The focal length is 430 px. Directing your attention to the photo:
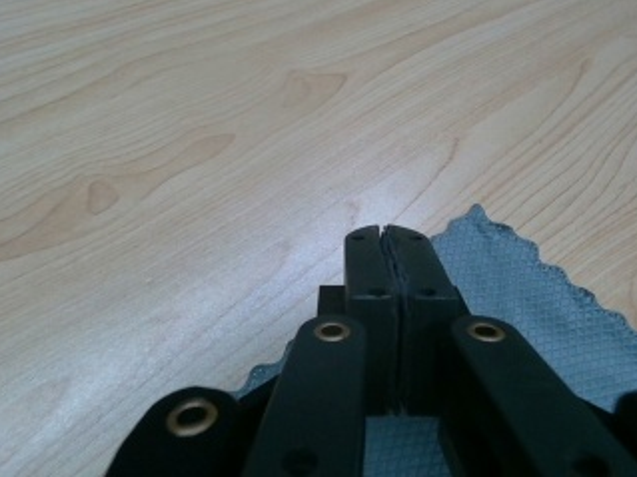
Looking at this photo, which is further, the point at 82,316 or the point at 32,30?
the point at 32,30

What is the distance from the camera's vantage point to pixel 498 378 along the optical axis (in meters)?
0.06

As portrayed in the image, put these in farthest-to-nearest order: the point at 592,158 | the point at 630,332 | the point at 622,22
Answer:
the point at 622,22
the point at 592,158
the point at 630,332

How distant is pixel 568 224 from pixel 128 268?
0.587 ft

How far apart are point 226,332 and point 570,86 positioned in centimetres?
22.0

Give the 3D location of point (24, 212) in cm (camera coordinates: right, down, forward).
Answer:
(-10.8, -1.0, 16.5)

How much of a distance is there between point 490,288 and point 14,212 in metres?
0.18

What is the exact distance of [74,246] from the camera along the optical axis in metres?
0.16

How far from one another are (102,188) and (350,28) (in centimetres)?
15.3

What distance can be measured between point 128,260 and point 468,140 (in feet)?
0.51

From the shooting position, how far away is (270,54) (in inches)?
8.65

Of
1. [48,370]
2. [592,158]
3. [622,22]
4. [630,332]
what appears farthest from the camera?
[622,22]

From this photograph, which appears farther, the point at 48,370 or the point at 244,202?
the point at 244,202

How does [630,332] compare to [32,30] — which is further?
[32,30]

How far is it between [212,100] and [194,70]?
0.02m

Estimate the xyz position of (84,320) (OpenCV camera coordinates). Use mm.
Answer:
(-77, 27, 147)

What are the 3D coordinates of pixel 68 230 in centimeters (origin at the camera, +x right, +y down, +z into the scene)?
(-9.1, -0.3, 16.3)

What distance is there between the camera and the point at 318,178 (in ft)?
0.60

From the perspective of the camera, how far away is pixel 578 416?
0.173 ft

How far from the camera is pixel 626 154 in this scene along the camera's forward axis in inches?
8.19

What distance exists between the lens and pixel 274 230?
170 millimetres

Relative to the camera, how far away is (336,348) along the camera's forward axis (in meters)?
0.07

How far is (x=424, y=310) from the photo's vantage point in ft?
0.26
